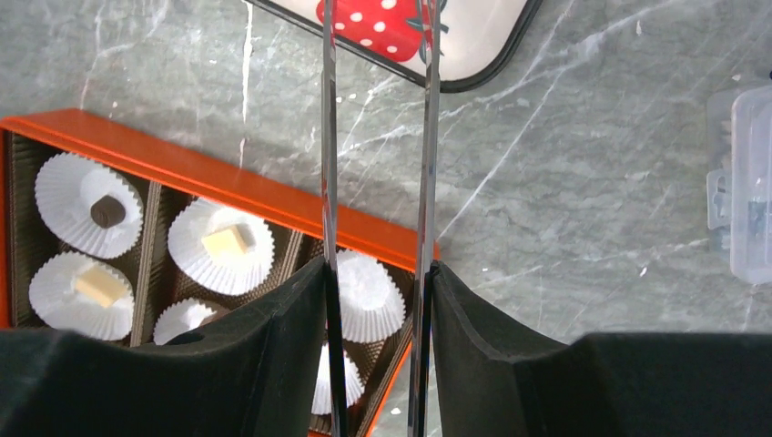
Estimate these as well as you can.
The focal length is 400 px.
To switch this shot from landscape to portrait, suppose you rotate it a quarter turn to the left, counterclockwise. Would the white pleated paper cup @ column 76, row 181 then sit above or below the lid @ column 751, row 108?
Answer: below
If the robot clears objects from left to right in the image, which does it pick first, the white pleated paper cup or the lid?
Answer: the white pleated paper cup
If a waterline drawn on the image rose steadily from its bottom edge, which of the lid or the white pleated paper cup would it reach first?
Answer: the white pleated paper cup
